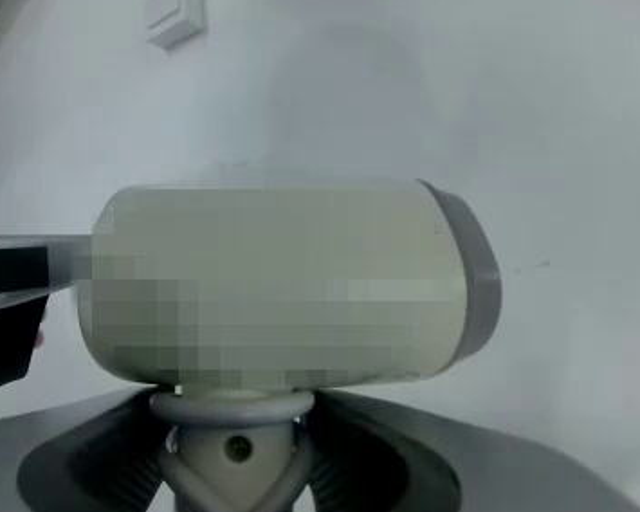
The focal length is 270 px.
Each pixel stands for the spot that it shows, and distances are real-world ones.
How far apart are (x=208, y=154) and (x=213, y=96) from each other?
86mm

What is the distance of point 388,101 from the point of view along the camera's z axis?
279 millimetres

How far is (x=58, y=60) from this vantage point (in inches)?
16.75

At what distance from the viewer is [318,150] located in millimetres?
308

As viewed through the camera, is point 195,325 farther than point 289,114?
No

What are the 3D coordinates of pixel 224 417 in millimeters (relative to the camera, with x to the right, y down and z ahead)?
(-23, 42, 62)

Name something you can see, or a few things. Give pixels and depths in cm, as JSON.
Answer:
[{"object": "hair dryer", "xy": [283, 283], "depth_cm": 6.5}, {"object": "handle", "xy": [238, 476], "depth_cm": 6.3}]

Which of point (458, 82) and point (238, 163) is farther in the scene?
point (238, 163)

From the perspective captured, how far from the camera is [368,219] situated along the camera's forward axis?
75 mm

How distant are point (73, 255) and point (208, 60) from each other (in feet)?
1.224

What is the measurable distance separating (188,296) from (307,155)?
11.18 inches

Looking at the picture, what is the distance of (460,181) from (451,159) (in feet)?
0.077

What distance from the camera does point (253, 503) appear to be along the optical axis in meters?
0.062

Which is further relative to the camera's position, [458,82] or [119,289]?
[458,82]

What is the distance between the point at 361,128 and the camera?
29.2 centimetres

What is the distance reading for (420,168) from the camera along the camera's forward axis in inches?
11.12

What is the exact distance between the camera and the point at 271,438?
6.9 centimetres

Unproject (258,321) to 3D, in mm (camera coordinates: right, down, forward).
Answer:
(-14, 16, 63)
